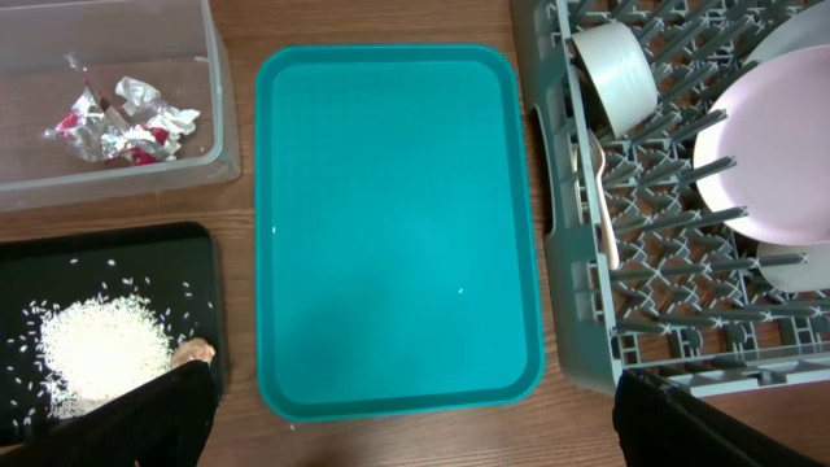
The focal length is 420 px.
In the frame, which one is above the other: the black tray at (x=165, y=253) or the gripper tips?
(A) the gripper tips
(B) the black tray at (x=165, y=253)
B

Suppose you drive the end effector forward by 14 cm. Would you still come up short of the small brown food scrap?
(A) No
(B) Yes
B

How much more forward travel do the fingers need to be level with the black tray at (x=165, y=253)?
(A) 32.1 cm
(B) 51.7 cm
A

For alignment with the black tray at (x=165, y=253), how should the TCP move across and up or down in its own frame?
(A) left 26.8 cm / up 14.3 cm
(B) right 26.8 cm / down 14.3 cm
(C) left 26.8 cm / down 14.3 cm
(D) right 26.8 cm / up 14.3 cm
C

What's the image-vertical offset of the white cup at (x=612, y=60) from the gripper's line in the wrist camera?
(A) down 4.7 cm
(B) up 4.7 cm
B

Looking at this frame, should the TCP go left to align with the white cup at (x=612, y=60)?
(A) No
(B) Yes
A

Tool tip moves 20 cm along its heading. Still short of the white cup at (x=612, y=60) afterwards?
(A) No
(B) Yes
B

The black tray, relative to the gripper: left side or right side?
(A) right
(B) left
B

